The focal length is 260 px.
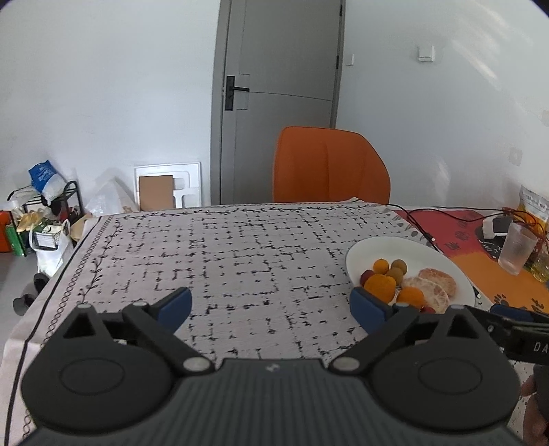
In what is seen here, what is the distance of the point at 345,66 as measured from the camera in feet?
4.925

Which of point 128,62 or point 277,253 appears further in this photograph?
point 128,62

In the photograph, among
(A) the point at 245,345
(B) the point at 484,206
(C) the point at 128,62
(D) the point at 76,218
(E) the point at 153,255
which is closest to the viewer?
(A) the point at 245,345

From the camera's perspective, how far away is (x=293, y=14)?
4.237 ft

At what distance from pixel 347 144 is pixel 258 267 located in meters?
0.703

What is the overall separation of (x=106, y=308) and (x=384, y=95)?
1515 mm

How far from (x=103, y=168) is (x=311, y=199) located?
1489 mm

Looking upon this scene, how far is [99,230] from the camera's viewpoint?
0.420 metres

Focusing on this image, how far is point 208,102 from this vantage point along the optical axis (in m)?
1.473

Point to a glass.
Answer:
[517, 250]

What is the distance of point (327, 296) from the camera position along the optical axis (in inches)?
12.80

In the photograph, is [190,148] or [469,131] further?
[190,148]

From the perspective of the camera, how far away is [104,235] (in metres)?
0.404

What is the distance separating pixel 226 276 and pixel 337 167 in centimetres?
68.5

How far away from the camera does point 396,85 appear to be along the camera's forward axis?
108.5 centimetres

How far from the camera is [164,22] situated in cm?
111.7

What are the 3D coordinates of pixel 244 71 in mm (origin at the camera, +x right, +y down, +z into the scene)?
(-183, -1025, 1429)

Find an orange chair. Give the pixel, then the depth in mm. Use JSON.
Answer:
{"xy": [329, 164], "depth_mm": 882}

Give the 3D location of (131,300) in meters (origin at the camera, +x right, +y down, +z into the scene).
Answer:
(-0.177, 0.090, 0.277)
